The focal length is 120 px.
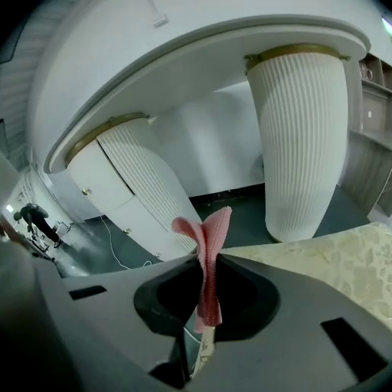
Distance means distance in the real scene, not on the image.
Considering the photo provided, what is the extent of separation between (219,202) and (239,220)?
25.5 cm

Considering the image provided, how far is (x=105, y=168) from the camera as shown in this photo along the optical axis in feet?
1.046

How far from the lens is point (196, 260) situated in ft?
0.280

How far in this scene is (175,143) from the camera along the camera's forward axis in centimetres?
72.8

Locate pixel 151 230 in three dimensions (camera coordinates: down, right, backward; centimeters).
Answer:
(15.4, -20.0, -49.2)

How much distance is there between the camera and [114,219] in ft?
1.412

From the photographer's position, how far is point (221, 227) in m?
0.099

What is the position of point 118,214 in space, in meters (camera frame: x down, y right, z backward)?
(0.069, -0.304, -0.410)

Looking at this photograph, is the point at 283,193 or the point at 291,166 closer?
the point at 291,166

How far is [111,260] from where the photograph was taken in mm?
881

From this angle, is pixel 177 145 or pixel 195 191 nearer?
pixel 177 145

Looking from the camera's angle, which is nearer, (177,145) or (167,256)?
(167,256)

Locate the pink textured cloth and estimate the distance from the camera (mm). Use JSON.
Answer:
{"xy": [209, 252], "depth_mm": 88}

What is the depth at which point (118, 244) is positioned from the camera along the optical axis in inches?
39.98

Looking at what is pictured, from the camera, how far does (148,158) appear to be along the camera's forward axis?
40.9 centimetres

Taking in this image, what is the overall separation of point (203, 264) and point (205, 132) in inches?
28.46

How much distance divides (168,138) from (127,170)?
0.463 m

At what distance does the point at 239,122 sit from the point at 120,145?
0.614 m
